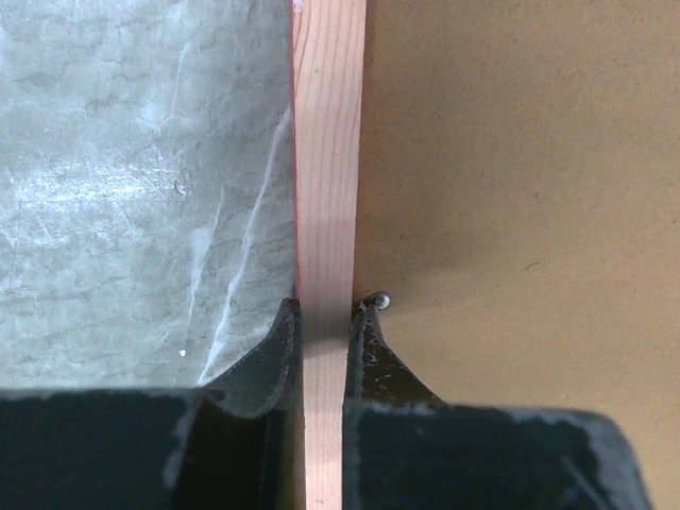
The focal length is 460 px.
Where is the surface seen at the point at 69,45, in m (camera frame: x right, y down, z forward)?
(-0.062, -0.048, 0.107)

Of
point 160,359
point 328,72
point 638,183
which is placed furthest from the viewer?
point 160,359

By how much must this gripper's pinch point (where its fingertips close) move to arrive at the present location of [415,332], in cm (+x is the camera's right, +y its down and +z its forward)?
(2.8, 0.9, 1.3)

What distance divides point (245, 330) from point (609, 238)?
12.9cm

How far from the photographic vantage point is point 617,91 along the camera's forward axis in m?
0.123

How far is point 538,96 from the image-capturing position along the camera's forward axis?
0.122m

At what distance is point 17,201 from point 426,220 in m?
0.114

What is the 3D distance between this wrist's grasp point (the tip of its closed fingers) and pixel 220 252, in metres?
0.041

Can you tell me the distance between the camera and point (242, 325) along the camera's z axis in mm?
160

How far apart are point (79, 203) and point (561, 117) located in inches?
5.35

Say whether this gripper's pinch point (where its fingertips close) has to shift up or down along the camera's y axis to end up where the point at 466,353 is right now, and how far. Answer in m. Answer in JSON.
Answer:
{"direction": "down", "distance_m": 0.019}

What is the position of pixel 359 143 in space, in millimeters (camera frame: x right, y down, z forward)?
(5, -30, 123)

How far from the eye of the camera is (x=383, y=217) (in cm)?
13.6

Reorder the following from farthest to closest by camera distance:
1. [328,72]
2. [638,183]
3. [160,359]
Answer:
[160,359] > [638,183] > [328,72]

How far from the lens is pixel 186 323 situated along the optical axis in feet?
0.511

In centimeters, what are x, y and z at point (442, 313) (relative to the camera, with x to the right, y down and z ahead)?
(3.6, 2.1, 15.9)

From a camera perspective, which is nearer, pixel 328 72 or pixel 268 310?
pixel 328 72

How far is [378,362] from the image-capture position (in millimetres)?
93

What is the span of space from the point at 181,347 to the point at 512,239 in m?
0.118

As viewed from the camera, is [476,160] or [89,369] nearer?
[476,160]

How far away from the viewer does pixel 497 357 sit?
17.6cm

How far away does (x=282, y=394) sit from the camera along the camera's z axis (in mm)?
77

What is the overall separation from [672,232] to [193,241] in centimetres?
16.0

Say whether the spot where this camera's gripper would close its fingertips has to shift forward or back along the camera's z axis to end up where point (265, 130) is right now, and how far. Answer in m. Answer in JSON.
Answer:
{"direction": "back", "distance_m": 0.025}

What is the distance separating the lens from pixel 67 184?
0.124m

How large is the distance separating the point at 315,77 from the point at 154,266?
0.075 metres
